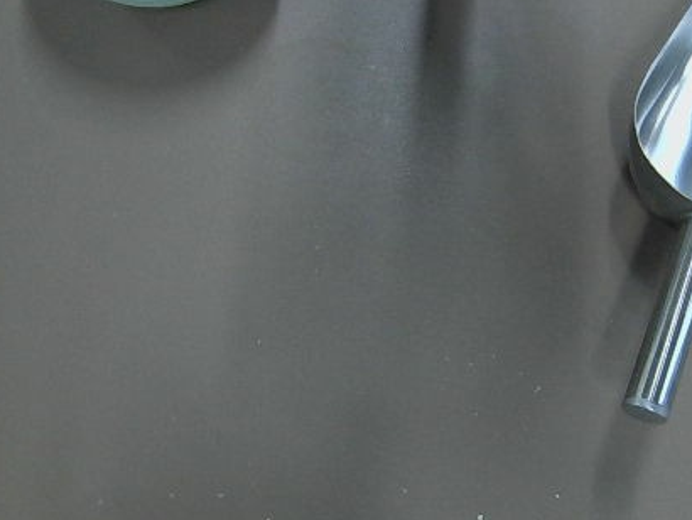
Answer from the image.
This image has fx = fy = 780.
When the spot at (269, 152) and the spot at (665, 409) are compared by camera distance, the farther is the spot at (269, 152).
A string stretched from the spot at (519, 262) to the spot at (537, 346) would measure 4.2 centimeters.
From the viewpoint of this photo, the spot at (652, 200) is 36.1 centimeters away.
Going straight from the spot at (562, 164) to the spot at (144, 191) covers 21.1 centimeters.
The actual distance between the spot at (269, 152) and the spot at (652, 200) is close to 18.8 centimeters.
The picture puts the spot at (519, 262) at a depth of 37.9 centimeters.
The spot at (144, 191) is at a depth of 39.8 centimeters.
